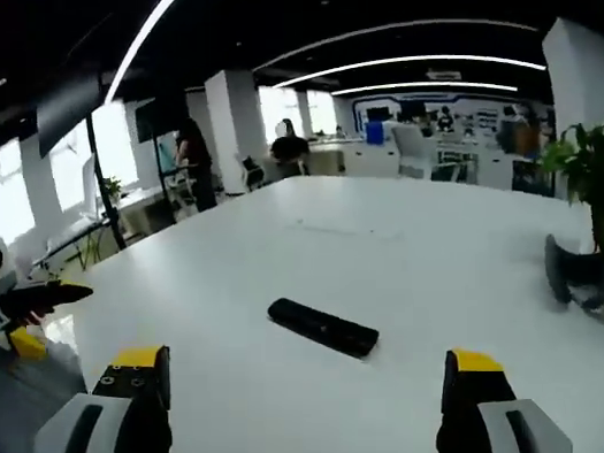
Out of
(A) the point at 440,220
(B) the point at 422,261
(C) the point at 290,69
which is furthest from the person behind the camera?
(C) the point at 290,69

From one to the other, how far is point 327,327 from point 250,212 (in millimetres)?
605

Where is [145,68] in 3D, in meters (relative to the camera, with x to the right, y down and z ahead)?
(-2.180, -2.229, 2.319)

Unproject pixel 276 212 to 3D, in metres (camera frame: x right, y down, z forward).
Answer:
(-0.079, -0.045, 0.759)

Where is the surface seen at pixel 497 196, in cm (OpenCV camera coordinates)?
(69.0, -11.4, 64.9)

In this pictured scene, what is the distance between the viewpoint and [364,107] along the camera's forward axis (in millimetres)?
5074

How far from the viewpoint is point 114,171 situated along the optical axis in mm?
2882

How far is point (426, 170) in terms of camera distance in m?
1.760

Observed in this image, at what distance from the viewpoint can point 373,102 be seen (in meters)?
4.953

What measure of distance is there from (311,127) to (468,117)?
349.5 centimetres

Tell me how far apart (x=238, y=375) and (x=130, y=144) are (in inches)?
163.83

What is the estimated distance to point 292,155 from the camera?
277.7 cm

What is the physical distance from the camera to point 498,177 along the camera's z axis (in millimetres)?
1754

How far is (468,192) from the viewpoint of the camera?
0.714m

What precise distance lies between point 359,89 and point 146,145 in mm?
4621

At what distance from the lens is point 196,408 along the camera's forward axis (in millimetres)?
182

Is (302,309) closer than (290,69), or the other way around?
(302,309)

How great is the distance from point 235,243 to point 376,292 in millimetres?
370

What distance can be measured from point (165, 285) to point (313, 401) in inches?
14.73

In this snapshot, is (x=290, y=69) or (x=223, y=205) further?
(x=290, y=69)

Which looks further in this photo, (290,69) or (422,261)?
(290,69)

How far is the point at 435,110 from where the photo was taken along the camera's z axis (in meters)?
4.259

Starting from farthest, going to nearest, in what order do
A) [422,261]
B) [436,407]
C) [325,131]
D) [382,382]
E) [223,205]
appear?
1. [325,131]
2. [223,205]
3. [422,261]
4. [382,382]
5. [436,407]
